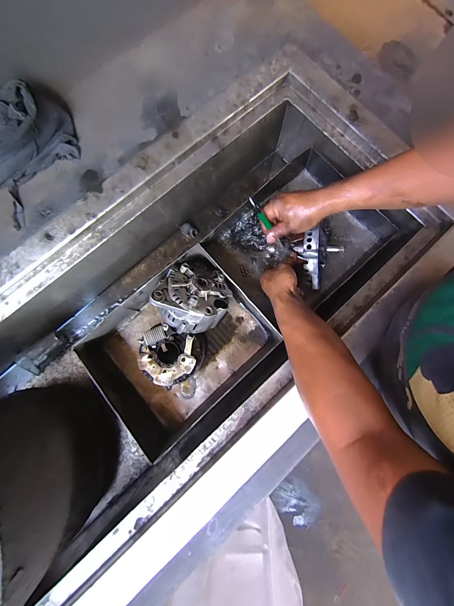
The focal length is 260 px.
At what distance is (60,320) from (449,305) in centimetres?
72.1

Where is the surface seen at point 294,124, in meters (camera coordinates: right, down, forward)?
(0.152, -0.408, 0.531)

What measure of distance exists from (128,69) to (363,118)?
18.48 inches

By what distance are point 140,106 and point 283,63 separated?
0.30 m

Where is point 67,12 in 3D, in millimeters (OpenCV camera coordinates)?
(-261, -479, 374)

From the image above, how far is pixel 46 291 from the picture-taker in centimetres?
50.2

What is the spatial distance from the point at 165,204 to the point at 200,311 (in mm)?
235

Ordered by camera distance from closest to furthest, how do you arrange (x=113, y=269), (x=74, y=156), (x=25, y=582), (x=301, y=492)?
(x=25, y=582) < (x=74, y=156) < (x=113, y=269) < (x=301, y=492)

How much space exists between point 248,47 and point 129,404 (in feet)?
2.46

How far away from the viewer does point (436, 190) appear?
1.099 feet

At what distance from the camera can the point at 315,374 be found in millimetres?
350

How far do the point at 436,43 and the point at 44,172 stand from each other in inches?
39.94

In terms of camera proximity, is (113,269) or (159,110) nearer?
(159,110)

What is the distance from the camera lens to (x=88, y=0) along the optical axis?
1.231 feet

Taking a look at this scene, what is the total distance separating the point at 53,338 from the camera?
2.091 feet

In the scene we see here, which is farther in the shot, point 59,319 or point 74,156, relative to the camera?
point 59,319

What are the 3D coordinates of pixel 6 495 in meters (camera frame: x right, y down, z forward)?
(-0.277, 0.234, 0.383)

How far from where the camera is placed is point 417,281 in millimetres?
437

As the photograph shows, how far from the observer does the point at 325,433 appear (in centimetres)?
31.3

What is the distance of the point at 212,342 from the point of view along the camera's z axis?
70.2 cm

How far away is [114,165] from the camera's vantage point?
46.5 centimetres

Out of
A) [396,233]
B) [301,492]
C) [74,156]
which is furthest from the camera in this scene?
[301,492]

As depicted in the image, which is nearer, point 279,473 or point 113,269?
point 279,473
